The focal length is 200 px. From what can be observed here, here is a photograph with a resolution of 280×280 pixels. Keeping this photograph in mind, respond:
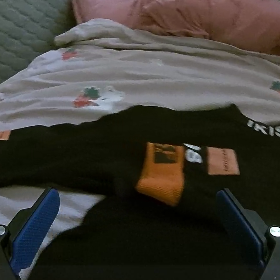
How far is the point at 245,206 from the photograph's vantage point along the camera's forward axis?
193 mm

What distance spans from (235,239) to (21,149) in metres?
0.302

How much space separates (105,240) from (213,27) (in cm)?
54.1

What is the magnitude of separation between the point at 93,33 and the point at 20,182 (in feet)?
1.667

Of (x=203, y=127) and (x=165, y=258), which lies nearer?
(x=165, y=258)

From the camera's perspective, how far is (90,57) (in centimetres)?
50.2

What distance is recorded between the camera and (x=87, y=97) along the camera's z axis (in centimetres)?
37.2

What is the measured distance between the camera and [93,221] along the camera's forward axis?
0.608 ft

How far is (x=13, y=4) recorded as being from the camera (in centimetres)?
41.7

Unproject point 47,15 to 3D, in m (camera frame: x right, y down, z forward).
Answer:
(-0.339, -0.453, 0.546)

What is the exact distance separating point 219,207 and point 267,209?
0.438 feet

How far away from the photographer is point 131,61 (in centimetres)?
46.9

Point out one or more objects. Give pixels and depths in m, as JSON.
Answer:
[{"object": "rumpled pink quilt", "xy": [234, 13], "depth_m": 0.407}, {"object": "pink pillow", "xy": [104, 4], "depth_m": 0.582}]

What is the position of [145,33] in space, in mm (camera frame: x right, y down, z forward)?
(18, -323, 531)

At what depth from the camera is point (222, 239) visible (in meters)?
0.170

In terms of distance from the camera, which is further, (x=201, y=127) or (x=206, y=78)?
(x=206, y=78)

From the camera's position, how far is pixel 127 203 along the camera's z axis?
207mm

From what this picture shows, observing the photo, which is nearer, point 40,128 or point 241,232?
point 241,232
